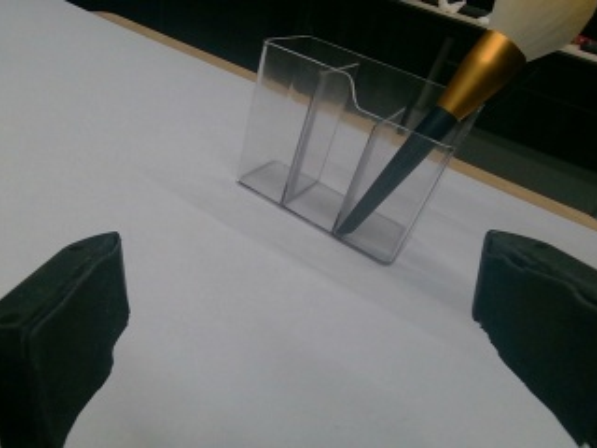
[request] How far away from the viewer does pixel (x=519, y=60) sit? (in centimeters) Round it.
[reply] About 23cm
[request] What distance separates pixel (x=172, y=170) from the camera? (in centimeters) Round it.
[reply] About 29cm
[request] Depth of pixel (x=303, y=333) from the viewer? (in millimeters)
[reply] About 203mm
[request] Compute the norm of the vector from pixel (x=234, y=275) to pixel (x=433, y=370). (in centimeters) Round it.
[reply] About 11cm
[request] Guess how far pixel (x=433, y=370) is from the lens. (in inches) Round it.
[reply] About 8in
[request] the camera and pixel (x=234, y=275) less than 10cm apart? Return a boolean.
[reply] False
